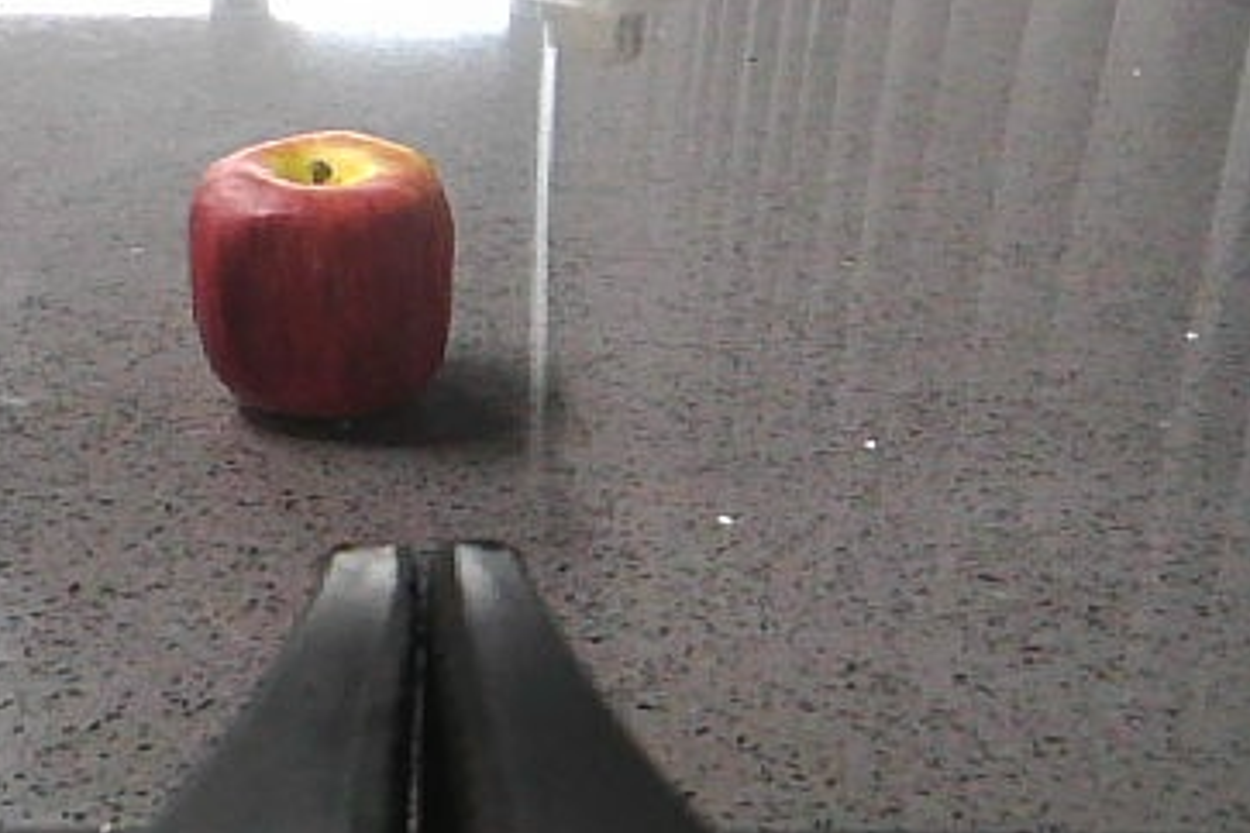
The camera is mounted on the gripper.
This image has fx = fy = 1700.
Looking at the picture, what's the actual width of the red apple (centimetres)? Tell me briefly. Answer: Just about 7 centimetres.
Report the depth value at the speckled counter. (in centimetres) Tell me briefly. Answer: Close to 40 centimetres.
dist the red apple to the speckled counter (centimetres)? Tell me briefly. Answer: About 16 centimetres, straight-line.
